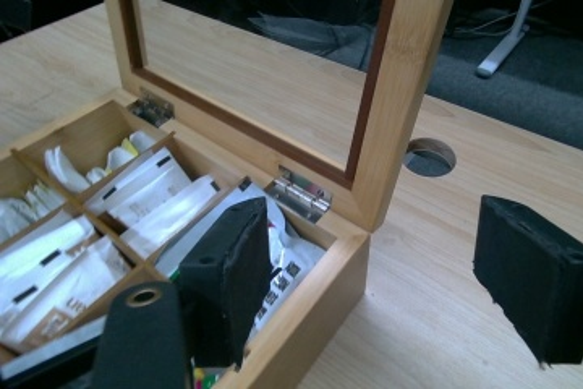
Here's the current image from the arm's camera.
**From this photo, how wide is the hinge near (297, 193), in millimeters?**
roughly 18 millimeters

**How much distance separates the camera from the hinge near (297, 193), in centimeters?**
roughly 19.9 centimeters

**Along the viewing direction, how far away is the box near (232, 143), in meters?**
roughly 0.220 meters

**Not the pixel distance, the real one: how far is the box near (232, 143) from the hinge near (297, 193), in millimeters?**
roughly 57 millimeters

